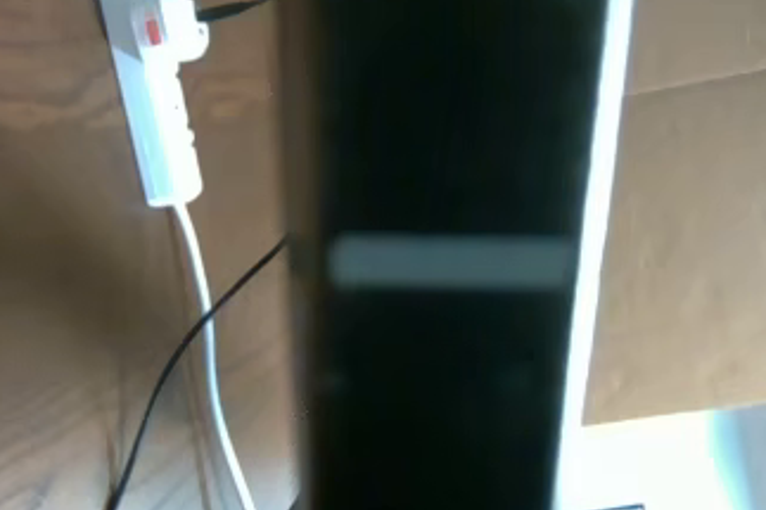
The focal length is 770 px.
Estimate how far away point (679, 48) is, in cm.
91.2
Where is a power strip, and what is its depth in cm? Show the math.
Pixel: (160, 36)
Edges: (117, 69), (205, 49)
Size in the image = √((205 - 117)² + (69 - 49)²) = 90 px
True size ≈ 6.3 cm
Distance from the camera = focal length · true size / size in the image = 770 · 6.3 / 90 = 53.9 cm
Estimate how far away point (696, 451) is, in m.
2.97
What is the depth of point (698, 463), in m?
2.97
